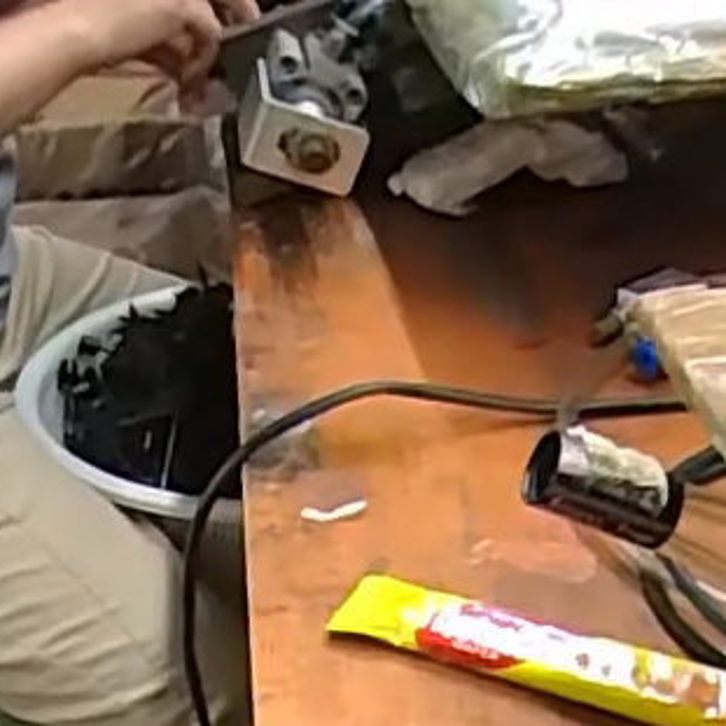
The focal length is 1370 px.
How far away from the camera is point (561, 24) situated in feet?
1.876

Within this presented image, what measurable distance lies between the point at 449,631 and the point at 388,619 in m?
0.020

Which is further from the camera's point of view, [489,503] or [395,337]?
[395,337]

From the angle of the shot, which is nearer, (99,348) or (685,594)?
(685,594)

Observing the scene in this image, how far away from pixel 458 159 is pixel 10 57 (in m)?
0.264

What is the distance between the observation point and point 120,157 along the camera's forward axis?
1.900m

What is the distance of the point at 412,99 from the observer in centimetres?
83.6

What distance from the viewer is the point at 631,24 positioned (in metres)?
0.572

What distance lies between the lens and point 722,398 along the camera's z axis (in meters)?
0.331

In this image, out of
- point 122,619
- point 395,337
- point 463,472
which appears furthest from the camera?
point 122,619

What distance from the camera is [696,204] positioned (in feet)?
2.634

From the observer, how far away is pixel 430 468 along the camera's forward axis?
53.6 centimetres

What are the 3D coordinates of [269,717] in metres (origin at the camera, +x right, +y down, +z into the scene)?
(-0.029, 0.110, 0.417)

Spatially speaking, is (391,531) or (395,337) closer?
(391,531)

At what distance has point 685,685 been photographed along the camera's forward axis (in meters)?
0.410

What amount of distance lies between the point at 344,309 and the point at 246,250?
10.9 centimetres

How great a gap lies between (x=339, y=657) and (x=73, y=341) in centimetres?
71.2

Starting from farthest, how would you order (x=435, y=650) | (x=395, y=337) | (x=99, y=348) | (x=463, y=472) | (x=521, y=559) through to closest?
(x=99, y=348), (x=395, y=337), (x=463, y=472), (x=521, y=559), (x=435, y=650)

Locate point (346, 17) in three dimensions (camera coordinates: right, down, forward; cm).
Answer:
(-1.0, -19.1, 77.1)

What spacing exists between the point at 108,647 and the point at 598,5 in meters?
0.456

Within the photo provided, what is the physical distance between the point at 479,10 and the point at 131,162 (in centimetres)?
131.9

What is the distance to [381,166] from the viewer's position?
776 millimetres

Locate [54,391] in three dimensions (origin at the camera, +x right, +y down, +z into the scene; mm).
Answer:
(-244, 22, 1068)
